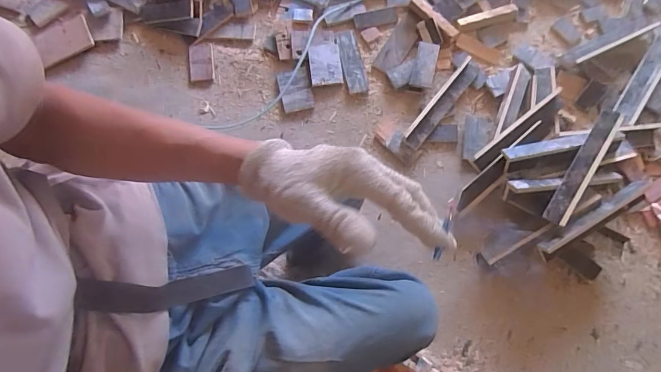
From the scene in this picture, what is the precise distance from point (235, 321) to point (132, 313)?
128 millimetres

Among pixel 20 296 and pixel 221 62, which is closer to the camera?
pixel 20 296

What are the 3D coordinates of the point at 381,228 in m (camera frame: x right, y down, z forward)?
(0.171, 0.141, 1.355)

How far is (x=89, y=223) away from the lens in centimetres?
43.6

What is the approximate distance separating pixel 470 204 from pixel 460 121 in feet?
0.98

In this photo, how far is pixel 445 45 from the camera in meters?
1.50

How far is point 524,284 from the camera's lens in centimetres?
123.7

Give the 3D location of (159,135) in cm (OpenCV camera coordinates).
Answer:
(-15.6, -4.6, 37.4)

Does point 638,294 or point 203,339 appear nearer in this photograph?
point 203,339

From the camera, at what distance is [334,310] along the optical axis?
1.855 ft

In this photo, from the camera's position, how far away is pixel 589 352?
1.20 m

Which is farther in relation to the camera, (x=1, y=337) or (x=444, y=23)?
(x=444, y=23)

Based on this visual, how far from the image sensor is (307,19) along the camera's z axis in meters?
1.55

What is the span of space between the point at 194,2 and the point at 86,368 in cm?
149.3

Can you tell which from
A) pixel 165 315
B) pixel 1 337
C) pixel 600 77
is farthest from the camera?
pixel 600 77

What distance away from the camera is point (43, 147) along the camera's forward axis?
1.253 ft

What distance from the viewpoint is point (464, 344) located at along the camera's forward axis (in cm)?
122.0

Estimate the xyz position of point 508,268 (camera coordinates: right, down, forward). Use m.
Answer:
(0.546, 0.252, 1.250)

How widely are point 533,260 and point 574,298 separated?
17.4 cm

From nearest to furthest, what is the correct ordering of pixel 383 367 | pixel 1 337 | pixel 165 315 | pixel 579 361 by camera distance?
pixel 1 337
pixel 165 315
pixel 383 367
pixel 579 361

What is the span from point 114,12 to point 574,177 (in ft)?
5.65

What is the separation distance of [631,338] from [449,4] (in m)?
1.26

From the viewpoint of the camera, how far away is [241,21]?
1.58 meters
